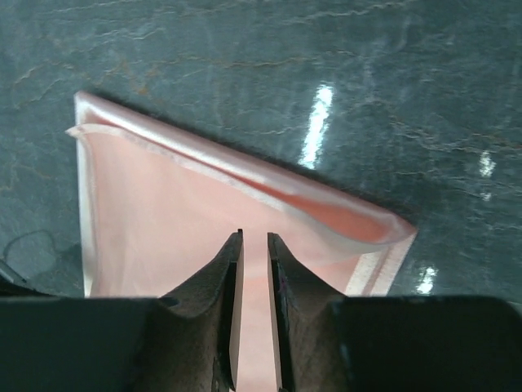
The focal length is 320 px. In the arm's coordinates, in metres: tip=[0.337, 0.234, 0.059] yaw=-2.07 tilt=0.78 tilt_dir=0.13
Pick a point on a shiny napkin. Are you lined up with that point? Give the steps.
Shiny napkin: at (165, 193)
Where the gripper would land if lowered straight down: (291, 217)
Error right in the image ≈ -0.101 m
Error up in the image ≈ 0.001 m
Image right, in the arm's axes = (cos(yaw), sin(yaw)) = (cos(-2.07), sin(-2.07)) = (-0.479, -0.878)
Image up, in the arm's axes = (-sin(yaw), cos(yaw)) = (0.878, -0.479)
Move = error right × image right + error up × image up = -0.101 × (-0.479, -0.878) + 0.001 × (0.878, -0.479) = (0.049, 0.088) m
Goal = tip + move = (0.337, 0.234) + (0.049, 0.088) = (0.386, 0.322) m
Length of the move = √(0.049² + 0.088²) = 0.101 m
Lined up (within 0.02 m)? 0.101 ≥ 0.02, so no
